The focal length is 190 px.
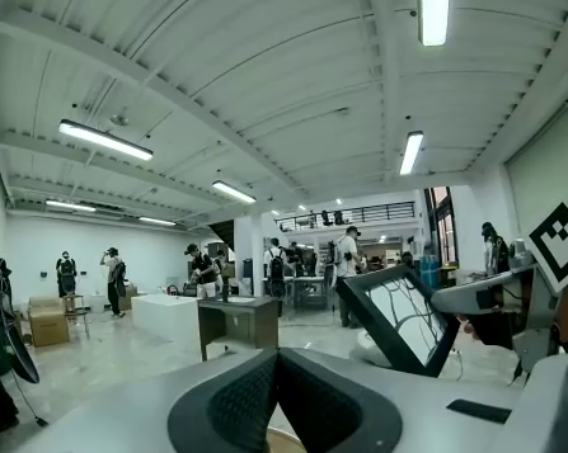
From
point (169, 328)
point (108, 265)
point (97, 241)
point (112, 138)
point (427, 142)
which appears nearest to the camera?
point (112, 138)

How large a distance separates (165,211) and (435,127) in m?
5.909

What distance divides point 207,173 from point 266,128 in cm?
157.7

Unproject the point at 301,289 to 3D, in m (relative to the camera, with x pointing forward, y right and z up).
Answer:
(4.639, 0.462, -1.600)

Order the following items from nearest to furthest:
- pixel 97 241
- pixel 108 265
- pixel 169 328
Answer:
pixel 169 328 < pixel 108 265 < pixel 97 241

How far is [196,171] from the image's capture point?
3370 millimetres

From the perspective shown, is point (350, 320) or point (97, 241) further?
point (97, 241)

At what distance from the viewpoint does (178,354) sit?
6.201ft

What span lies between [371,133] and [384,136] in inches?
8.52

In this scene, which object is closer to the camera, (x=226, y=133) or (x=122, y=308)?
(x=226, y=133)

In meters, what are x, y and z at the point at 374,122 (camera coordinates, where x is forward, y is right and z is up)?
(2.386, 1.215, 1.442)

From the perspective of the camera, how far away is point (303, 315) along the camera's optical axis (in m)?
3.823

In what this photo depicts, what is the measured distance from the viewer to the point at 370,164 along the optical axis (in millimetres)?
3529

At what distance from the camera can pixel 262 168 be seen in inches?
123.94

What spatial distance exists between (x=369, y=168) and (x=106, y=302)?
7.211 meters

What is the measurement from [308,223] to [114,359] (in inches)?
218.30

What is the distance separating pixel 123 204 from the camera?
3.750m

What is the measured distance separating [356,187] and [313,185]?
1006 mm

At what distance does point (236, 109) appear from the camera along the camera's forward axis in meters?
2.095

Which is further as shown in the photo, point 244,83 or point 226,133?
point 226,133

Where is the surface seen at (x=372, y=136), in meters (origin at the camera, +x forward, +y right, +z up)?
(2.691, 1.328, 1.384)

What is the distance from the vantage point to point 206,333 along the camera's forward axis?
189.6 cm

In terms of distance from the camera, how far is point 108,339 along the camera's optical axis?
6.529ft
